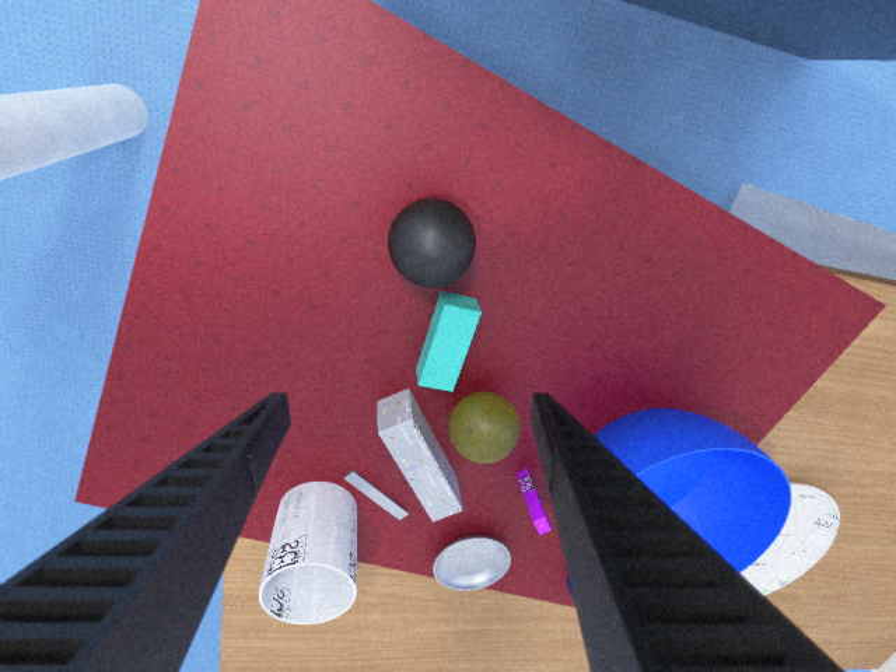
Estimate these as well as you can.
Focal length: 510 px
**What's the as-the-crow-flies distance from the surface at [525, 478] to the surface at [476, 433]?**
11.4 cm

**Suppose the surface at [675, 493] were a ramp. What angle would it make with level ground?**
1°

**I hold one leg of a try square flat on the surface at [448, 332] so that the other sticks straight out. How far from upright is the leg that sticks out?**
0°

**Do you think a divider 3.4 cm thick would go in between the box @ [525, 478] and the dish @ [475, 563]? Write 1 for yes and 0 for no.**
1

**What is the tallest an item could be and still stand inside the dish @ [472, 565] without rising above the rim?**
1.0 cm

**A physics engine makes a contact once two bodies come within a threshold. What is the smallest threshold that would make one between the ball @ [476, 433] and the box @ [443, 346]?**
1.4 cm

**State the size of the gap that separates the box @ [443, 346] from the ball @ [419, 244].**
1.8 cm

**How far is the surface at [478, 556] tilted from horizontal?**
0°

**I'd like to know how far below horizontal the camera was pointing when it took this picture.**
60°

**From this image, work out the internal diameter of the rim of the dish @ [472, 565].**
7.5 cm

